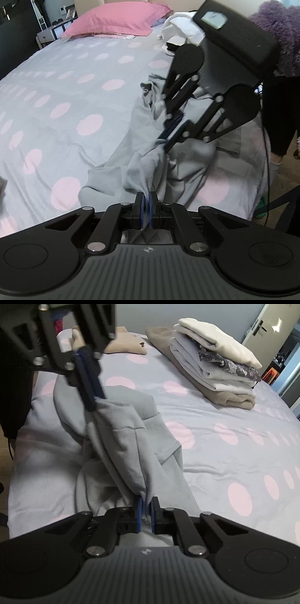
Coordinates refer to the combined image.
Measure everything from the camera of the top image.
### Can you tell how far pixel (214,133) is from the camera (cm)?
18.9 cm

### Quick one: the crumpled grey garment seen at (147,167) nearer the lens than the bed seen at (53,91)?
yes

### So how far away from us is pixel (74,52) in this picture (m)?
0.845 m

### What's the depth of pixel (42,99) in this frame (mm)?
546 mm

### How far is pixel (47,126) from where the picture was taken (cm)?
43.8 cm

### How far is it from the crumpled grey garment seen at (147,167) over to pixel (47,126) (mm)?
404 mm

